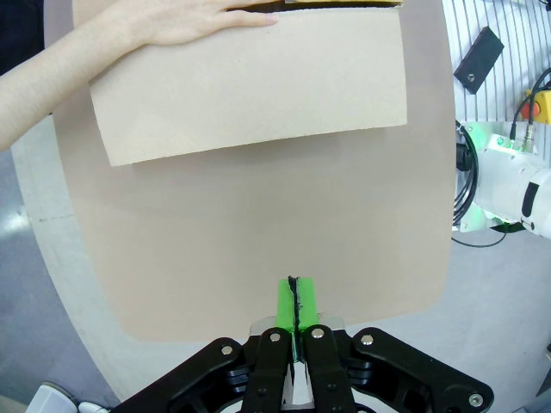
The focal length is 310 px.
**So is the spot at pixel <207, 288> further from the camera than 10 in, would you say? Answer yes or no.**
Yes

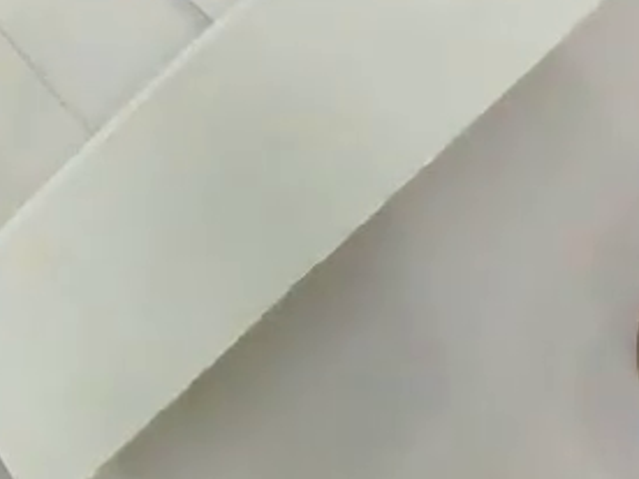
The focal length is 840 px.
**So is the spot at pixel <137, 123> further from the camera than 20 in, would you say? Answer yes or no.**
No

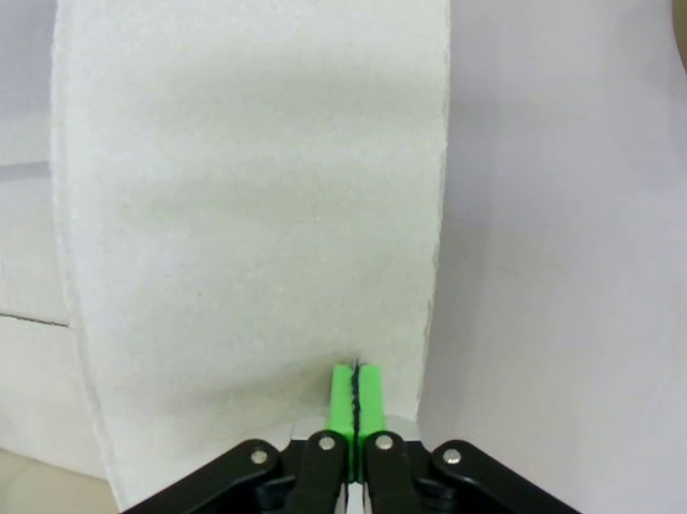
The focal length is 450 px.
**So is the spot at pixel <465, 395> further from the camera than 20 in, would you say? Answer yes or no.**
No

